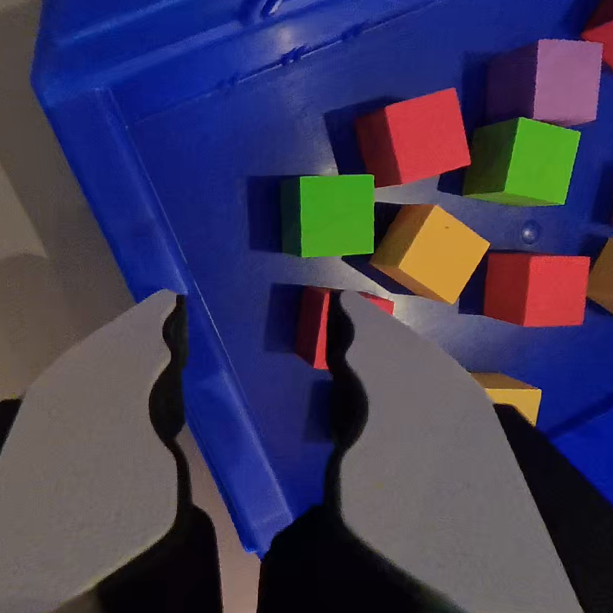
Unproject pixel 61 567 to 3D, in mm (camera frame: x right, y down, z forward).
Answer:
(-29, 31, 64)

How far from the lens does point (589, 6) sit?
234mm

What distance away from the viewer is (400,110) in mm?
188

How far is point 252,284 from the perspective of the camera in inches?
8.11

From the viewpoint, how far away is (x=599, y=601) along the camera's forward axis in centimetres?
6.6

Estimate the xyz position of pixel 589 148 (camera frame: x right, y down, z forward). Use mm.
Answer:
(110, -61, 243)

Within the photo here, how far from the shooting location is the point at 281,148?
0.203 metres

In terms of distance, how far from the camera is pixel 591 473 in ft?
0.773

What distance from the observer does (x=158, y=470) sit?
0.257 feet

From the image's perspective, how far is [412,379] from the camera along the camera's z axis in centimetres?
10.1

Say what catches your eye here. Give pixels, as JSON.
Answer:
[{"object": "red cube", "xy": [312, 324]}]

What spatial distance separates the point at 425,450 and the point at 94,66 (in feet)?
0.359
